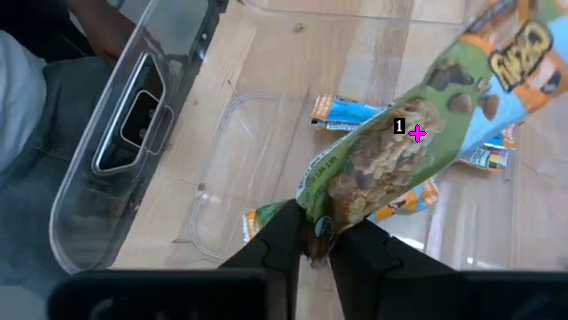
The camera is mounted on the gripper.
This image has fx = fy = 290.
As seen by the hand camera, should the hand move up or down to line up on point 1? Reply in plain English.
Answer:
Move the hand up.
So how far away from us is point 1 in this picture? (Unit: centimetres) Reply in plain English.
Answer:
I'd estimate 7.7 centimetres.
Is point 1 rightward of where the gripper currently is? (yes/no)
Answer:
yes
